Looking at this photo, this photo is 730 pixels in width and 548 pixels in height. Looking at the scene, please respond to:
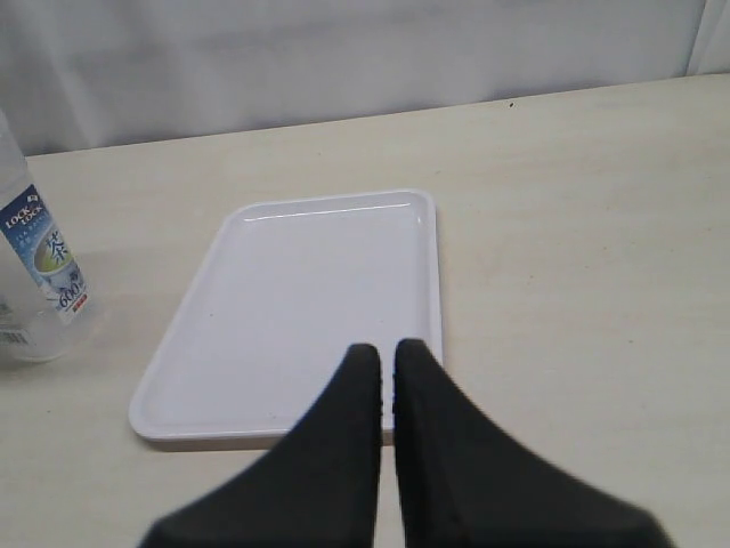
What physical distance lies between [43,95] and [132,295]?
1.290 feet

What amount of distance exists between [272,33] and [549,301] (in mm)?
452

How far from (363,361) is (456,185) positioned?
45.8 centimetres

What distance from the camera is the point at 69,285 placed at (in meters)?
0.407

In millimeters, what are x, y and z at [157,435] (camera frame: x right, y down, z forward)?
(-123, 110, 340)

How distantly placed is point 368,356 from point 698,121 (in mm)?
609

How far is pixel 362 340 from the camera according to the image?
0.388m

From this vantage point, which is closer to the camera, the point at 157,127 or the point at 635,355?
the point at 635,355

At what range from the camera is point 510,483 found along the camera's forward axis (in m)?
0.064

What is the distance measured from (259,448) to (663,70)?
2.080ft

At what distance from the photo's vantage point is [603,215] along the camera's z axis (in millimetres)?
472

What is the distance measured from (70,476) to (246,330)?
0.139 metres

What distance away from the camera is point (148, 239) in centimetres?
54.1

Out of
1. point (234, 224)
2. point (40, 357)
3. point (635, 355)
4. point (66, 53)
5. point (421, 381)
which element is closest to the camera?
point (421, 381)

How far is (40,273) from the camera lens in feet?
1.260

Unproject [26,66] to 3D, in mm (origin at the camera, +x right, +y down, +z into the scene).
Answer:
(-407, -223, 686)

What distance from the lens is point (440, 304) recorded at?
40.9 cm

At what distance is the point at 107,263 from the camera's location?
0.515 meters

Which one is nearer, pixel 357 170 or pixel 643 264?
pixel 643 264

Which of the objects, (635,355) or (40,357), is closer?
(635,355)

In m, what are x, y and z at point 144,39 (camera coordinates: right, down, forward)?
(-0.256, -0.247, 0.662)

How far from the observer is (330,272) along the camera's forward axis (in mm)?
456

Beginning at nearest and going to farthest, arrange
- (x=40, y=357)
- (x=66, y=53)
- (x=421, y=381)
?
1. (x=421, y=381)
2. (x=40, y=357)
3. (x=66, y=53)
